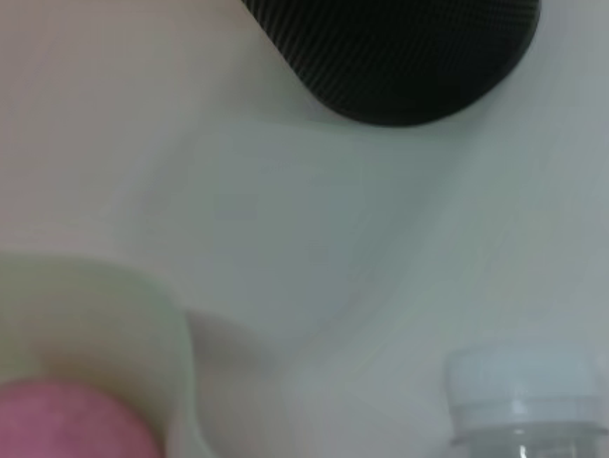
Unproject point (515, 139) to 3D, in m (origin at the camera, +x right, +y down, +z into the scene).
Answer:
(0.059, -0.025, 0.236)

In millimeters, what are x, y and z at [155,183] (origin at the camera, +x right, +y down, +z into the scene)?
(-47, -14, 271)

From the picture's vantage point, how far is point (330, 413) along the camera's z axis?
0.758 feet

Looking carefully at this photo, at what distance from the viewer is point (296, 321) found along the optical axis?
0.242m

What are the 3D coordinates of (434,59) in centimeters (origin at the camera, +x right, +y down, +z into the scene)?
(3.3, -4.3, 21.5)

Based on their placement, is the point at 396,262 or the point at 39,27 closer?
the point at 396,262

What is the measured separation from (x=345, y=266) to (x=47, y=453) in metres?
0.091

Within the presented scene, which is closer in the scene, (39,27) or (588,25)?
(588,25)

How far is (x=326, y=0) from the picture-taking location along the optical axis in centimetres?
18.6

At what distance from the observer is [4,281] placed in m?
0.217

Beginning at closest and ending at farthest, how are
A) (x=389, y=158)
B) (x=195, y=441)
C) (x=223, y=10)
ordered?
1. (x=195, y=441)
2. (x=389, y=158)
3. (x=223, y=10)

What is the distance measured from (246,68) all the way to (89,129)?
0.057 meters

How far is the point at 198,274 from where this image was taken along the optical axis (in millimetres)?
256

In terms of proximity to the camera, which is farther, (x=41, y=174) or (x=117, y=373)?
(x=41, y=174)

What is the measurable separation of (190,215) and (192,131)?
2.8 centimetres

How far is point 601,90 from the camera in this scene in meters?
0.232

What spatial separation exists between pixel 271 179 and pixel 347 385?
0.066 meters

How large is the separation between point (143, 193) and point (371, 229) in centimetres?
7.6

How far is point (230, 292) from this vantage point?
0.251 m

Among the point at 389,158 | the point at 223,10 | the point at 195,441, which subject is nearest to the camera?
the point at 195,441

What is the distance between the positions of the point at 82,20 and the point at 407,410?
0.176 meters

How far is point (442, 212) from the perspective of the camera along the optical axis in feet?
0.777

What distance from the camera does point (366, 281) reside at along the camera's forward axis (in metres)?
0.238
